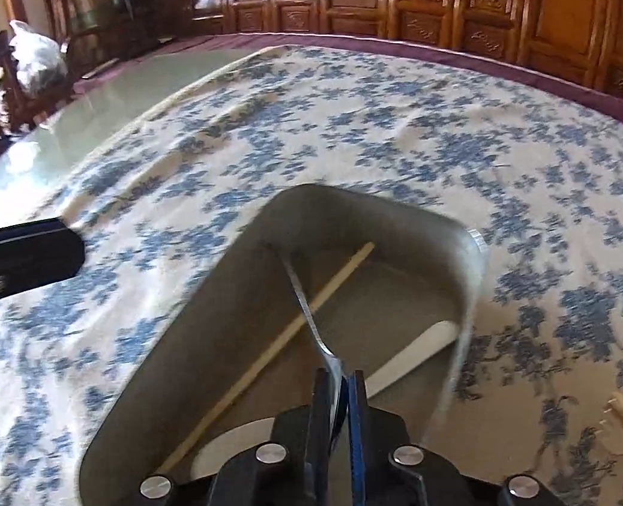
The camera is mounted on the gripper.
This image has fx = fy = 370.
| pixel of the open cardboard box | open cardboard box not visible |
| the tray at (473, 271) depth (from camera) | 18 cm |
